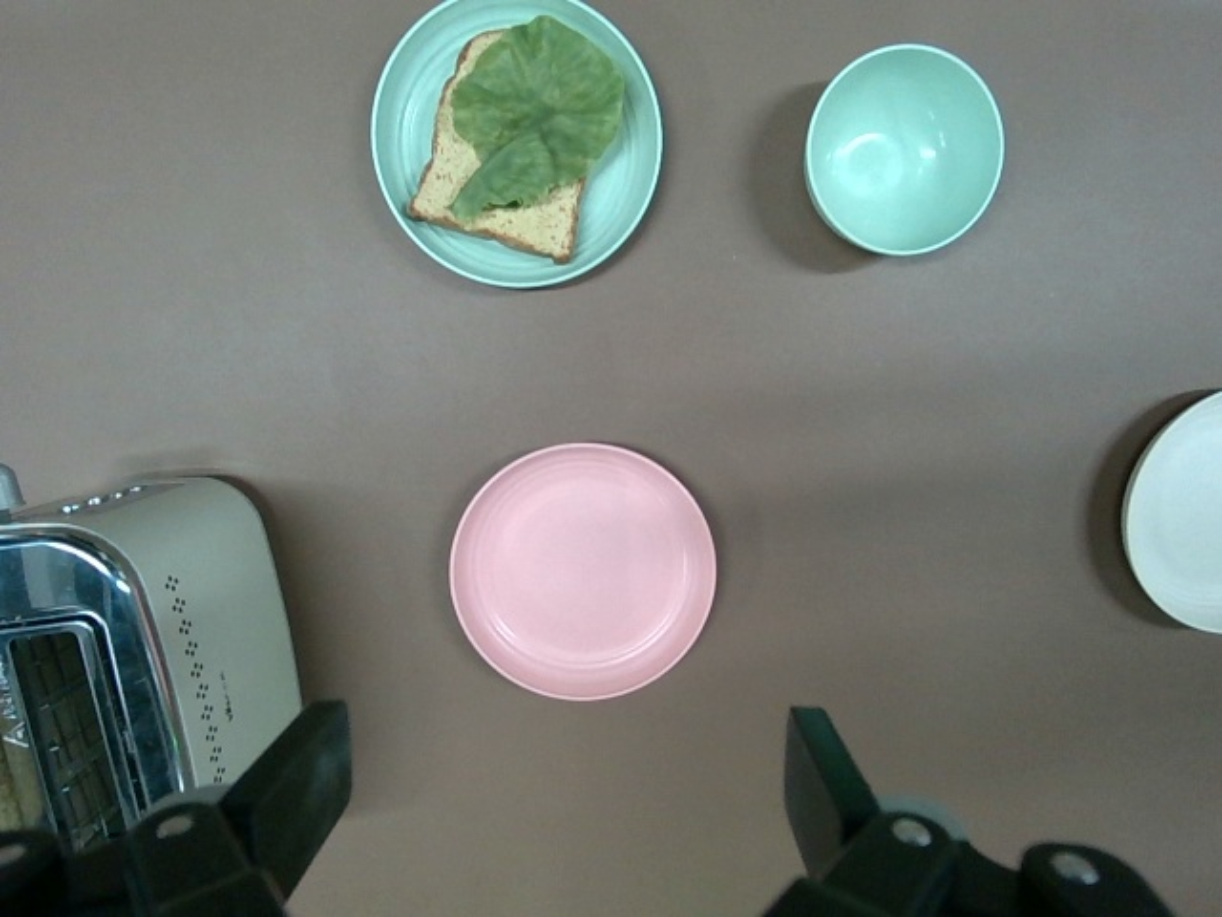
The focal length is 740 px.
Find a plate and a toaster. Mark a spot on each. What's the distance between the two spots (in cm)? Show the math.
Plate: pixel (621, 186), depth ≈ 52.3 cm
Toaster: pixel (149, 669), depth ≈ 39.0 cm
Difference across the image ≈ 39.6 cm
Depth difference = 52.3 − 39.0 = 13.3 cm
Distance = √(difference across the image² + depth difference²) = √(39.6² + 13.3²) = 41.8 cm
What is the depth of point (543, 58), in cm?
49.1
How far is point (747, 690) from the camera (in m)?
0.595
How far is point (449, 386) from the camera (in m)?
0.548
